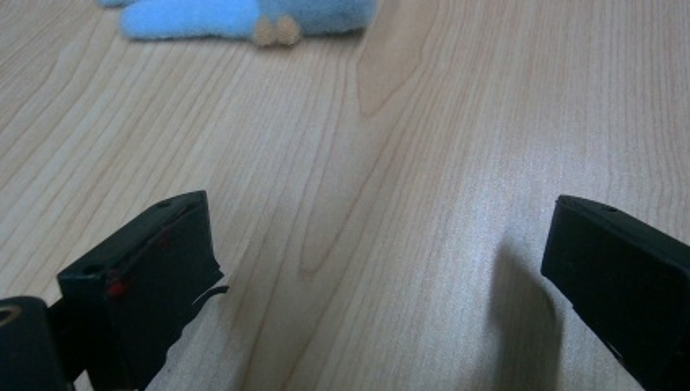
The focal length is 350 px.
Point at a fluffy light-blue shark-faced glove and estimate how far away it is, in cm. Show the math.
Position in the image: (269, 21)
Edge pixels: (122, 22), (368, 22)
Span in the image = 368 - 122 = 246 px
True span ≈ 10.0 cm
Depth = focal length · true span / span in the image = 350 · 10.0 / 246 = 14.2 cm
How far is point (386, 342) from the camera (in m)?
0.095
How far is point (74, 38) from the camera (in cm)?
15.0
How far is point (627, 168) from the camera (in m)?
0.113
